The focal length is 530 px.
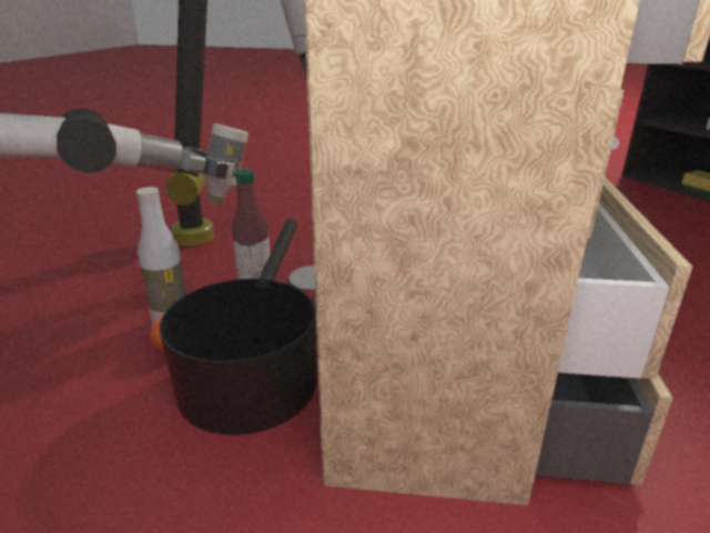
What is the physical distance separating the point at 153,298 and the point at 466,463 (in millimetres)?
534

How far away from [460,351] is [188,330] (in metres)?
0.43

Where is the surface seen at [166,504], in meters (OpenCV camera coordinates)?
(-0.202, 0.256, 0.571)

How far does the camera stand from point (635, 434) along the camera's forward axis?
1.787 ft

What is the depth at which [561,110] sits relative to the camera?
38.5 centimetres

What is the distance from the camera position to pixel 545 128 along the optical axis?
1.285 feet

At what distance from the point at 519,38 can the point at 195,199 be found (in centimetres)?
88.4

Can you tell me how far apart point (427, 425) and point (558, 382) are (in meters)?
0.27

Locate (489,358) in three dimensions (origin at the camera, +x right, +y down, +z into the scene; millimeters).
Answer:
(124, 84, 490)

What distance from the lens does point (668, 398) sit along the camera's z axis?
1.697ft

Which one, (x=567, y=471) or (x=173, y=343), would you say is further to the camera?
(x=173, y=343)

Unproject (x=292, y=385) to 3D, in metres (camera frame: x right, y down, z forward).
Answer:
(-0.078, 0.149, 0.664)

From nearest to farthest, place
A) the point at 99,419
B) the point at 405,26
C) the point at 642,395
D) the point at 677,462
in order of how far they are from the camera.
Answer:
1. the point at 405,26
2. the point at 642,395
3. the point at 677,462
4. the point at 99,419

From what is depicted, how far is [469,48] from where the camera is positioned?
373 millimetres

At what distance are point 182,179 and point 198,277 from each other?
21.1cm

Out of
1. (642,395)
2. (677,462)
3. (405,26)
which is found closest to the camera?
(405,26)

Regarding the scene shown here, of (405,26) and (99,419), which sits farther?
(99,419)

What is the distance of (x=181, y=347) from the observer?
0.74 m

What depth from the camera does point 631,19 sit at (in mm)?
354

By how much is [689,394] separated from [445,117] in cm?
58.8

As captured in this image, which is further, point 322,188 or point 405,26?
point 322,188

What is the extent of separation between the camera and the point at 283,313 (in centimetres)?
79.2

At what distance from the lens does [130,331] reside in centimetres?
86.2
